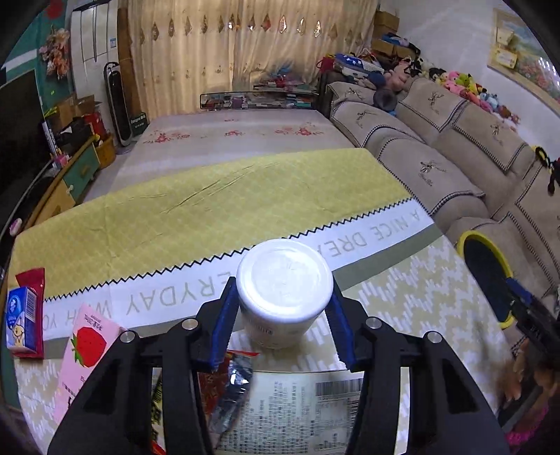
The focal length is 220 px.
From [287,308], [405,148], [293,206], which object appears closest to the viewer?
[287,308]

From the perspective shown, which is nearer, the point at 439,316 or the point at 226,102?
the point at 439,316

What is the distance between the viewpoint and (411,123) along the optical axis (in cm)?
141.8

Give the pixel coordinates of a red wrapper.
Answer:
(33, 280)

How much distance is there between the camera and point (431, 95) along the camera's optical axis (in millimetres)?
1183

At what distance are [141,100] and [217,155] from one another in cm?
162.8

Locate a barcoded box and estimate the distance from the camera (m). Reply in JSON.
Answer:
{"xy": [297, 413], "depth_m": 0.091}

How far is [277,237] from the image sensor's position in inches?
8.31

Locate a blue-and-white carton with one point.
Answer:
(21, 322)

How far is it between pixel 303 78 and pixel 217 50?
3.508ft

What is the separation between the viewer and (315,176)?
0.860ft

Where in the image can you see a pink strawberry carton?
(87, 350)

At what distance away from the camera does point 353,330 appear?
7.2 cm

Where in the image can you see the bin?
(486, 273)

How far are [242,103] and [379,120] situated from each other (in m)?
1.37

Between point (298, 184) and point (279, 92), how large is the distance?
221.5cm

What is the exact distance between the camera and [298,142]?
4.737 feet

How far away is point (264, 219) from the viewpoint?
0.724 feet

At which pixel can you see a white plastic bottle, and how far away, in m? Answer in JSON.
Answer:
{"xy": [284, 283], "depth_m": 0.097}

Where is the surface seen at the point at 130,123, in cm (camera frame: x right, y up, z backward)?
(-146.0, 106.5, -155.0)

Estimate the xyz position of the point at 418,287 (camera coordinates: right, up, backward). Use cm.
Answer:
(14.8, -6.0, -18.6)

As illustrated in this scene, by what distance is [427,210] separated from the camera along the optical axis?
87.8cm

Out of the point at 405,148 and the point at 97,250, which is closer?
the point at 97,250
